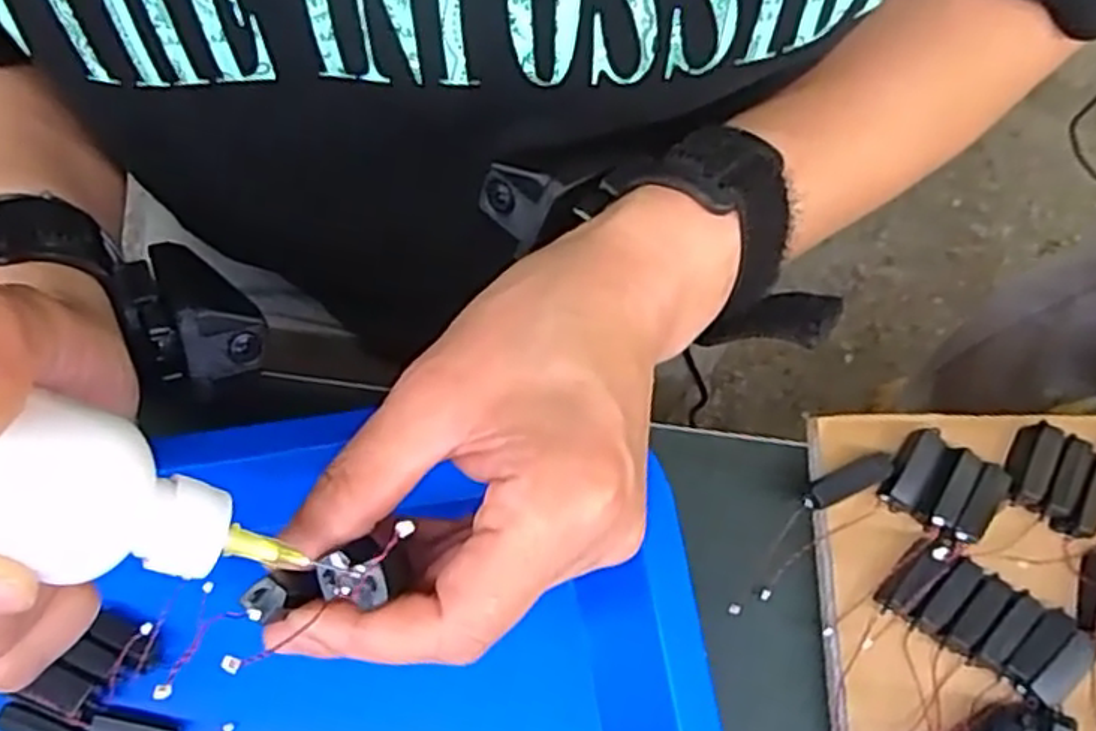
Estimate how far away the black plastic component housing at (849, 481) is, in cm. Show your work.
Edges: (805, 498), (894, 461)
True size ≈ 3.3 cm
Apparent size = √((894 − 805)² + (498 − 461)²) = 96 px
Focal length ≈ 870 px
Depth = focal length × true size ÷ apparent size = 870 × 3.3 ÷ 96 = 29.9 cm
